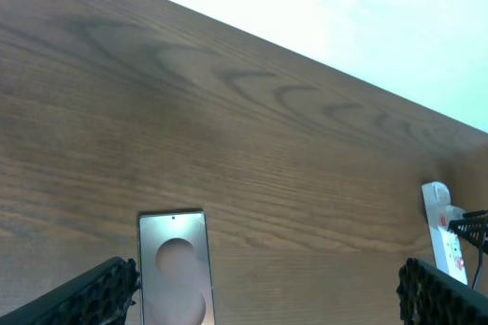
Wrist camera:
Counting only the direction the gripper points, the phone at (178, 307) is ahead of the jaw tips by 15.7 cm.
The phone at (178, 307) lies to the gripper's left.
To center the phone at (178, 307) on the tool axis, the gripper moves 9.8 cm left and 20.8 cm down.
